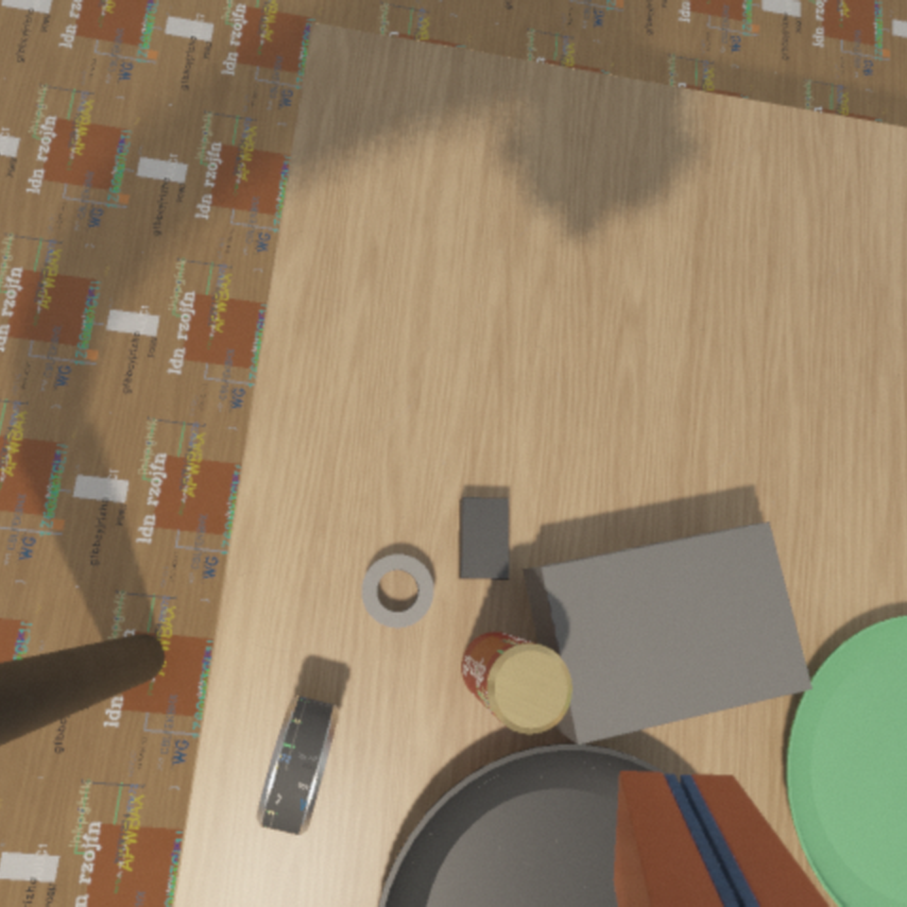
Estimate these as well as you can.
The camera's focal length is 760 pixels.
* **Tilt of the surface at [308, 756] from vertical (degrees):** 70 degrees
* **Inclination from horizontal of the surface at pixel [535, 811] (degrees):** 0 degrees
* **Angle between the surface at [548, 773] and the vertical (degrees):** 66 degrees
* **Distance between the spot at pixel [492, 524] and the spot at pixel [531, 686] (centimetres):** 15.5 centimetres
